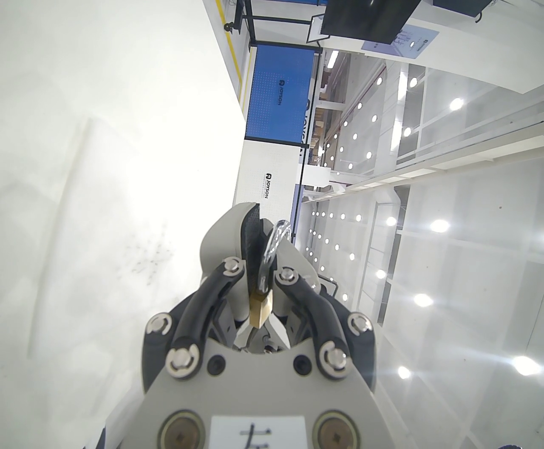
Prompt: Where along the depth axis is the spot at (241,93), counting from the camera? Reply in plain English.
Response: The range from the camera to the spot at (241,93) is 2.97 m.

Prompt: Which of the spot at (293,149) and the spot at (360,157) is at the greater distance from the camera? Reply in plain English.
Response: Between the spot at (293,149) and the spot at (360,157), the greater distance from the camera belongs to the spot at (360,157).

Prompt: How far from the spot at (293,149) is the spot at (360,157)? Reply in plain English.
Response: The Euclidean distance from the spot at (360,157) to the spot at (293,149) measures 3.40 m.

Prompt: Now find how far the spot at (463,306) is from the spot at (140,242). Reply in plain English.
Response: The Euclidean distance from the spot at (140,242) to the spot at (463,306) measures 4.74 m.

Prompt: What's the distance between the spot at (397,320) and the spot at (241,93)? Reply in plain English.
Response: The Euclidean distance from the spot at (397,320) to the spot at (241,93) measures 5.39 m.

